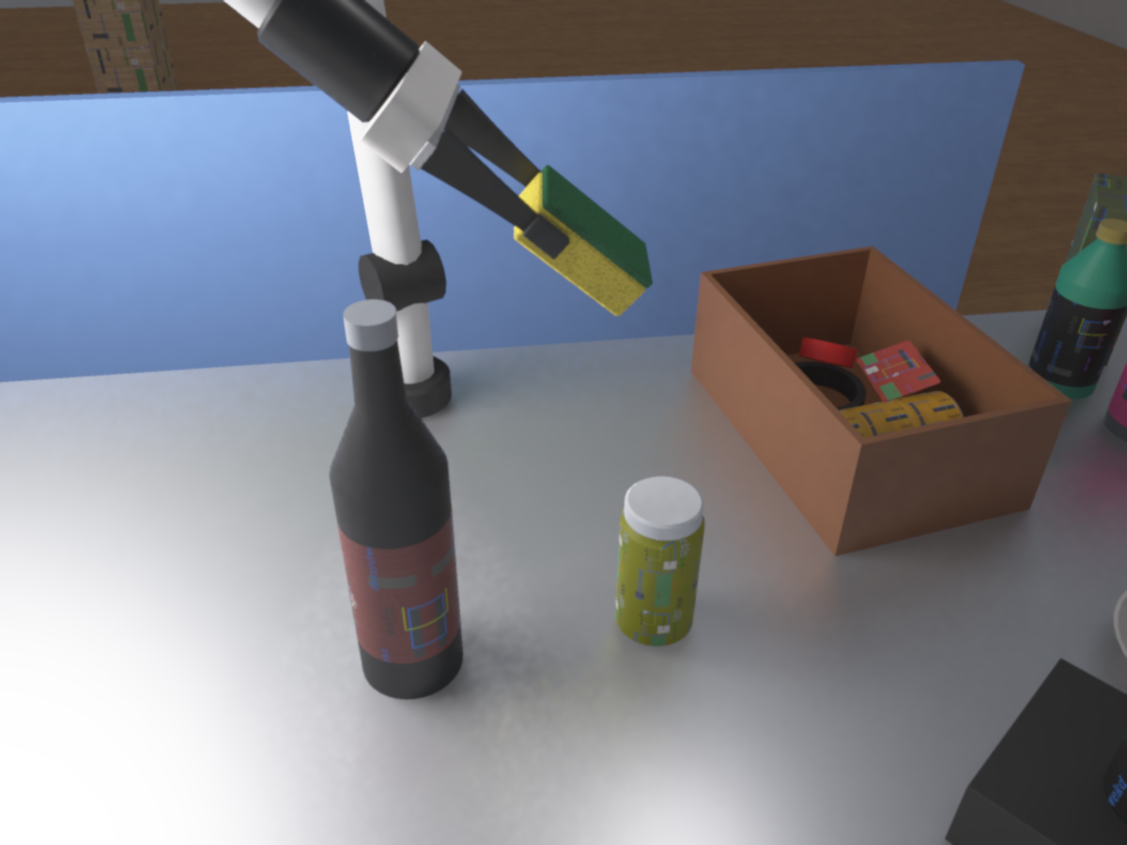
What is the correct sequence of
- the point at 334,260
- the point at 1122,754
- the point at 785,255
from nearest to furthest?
the point at 1122,754, the point at 334,260, the point at 785,255

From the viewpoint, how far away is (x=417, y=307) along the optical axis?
3.067 ft

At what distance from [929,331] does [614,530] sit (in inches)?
14.99

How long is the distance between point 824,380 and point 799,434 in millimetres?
197

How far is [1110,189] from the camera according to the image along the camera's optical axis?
3.386ft

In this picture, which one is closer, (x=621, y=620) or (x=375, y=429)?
(x=375, y=429)

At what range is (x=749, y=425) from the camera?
0.949 m

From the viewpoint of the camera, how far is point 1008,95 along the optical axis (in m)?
1.370

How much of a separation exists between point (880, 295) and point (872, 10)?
14.190ft

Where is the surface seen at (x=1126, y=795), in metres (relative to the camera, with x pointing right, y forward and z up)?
(0.324, 0.566, -0.215)

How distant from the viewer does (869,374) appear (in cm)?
95.1

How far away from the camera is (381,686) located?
2.336 feet

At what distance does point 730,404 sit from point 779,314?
0.134 metres

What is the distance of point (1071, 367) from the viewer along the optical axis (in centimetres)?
100.8

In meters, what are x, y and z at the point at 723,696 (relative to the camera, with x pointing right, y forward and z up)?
(0.117, 0.718, -0.200)

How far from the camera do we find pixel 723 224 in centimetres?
142.6

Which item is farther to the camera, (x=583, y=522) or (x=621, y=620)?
(x=583, y=522)
